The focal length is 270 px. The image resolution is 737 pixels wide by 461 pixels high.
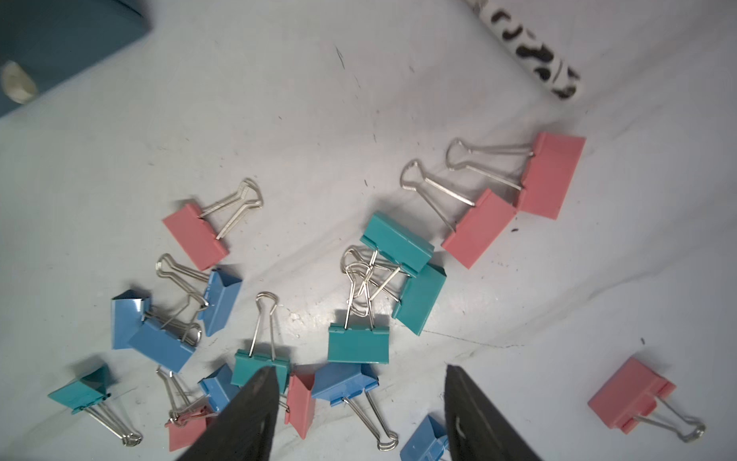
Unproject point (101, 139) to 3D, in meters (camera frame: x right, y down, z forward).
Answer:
(-0.232, -0.073, 0.223)

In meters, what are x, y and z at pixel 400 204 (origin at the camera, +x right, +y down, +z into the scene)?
(0.024, -0.019, 0.205)

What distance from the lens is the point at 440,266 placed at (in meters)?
0.21

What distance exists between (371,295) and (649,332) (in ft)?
0.68

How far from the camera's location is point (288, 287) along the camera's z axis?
9.01 inches

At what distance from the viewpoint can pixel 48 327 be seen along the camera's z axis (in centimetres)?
26.9

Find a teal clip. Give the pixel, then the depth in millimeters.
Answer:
(358, 346), 219 millimeters

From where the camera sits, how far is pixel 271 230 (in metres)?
0.22

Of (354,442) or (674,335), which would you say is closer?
(674,335)

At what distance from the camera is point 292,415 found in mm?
246

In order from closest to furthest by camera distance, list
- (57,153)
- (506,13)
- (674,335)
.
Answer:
1. (506,13)
2. (674,335)
3. (57,153)

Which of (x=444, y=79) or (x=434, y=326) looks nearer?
(x=444, y=79)

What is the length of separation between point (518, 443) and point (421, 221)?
15.2cm

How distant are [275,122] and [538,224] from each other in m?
0.21

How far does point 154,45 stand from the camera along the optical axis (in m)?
0.20

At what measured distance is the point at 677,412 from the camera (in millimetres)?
214

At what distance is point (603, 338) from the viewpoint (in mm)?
209

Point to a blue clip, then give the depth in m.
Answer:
[345,379], 0.223 m

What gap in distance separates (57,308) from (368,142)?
1.160 feet
